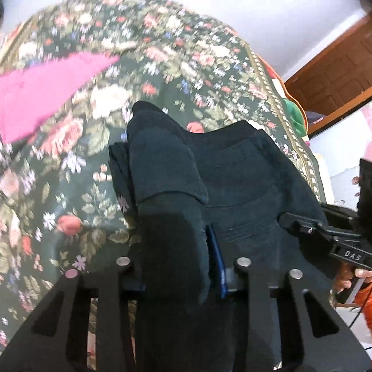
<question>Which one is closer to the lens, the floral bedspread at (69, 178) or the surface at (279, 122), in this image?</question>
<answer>the floral bedspread at (69, 178)</answer>
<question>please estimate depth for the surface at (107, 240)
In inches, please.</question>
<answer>5.3 inches</answer>
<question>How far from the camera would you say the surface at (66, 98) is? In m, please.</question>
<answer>0.218 meters</answer>
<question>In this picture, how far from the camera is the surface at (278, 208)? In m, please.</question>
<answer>0.175 meters</answer>
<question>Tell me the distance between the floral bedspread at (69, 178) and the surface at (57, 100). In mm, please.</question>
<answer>180 millimeters</answer>
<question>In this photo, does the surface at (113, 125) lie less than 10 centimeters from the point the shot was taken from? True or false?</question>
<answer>false</answer>
